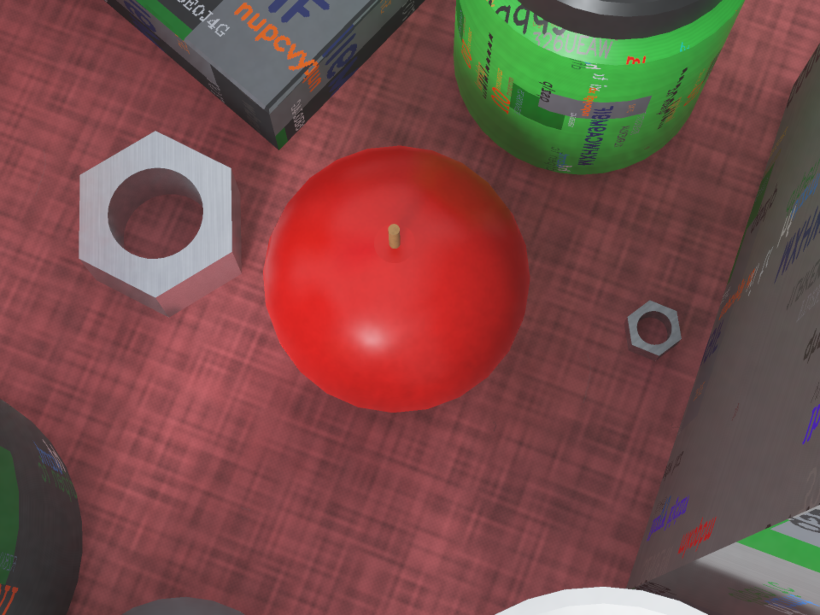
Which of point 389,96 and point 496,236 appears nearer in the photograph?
point 496,236

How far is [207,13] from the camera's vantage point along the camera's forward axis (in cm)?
37.0

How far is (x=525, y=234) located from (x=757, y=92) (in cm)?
7.6

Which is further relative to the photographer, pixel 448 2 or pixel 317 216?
pixel 448 2

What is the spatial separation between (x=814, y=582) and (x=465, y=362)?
0.109 meters

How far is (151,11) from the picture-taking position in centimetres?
37.1

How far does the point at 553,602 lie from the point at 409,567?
10.4 cm

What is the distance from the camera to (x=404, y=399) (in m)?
0.334

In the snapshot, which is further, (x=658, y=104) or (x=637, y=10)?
(x=658, y=104)

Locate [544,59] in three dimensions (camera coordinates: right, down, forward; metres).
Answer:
(0.030, -0.055, 0.319)

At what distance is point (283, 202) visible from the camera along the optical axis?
0.386 m

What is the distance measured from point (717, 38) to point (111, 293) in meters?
0.168

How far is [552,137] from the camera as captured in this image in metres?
0.359

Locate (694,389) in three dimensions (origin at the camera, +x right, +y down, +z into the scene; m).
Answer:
(0.072, 0.021, 0.366)

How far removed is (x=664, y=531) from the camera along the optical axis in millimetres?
325

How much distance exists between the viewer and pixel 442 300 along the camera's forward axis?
1.052 ft

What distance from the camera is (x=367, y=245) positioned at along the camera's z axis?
32.1 centimetres
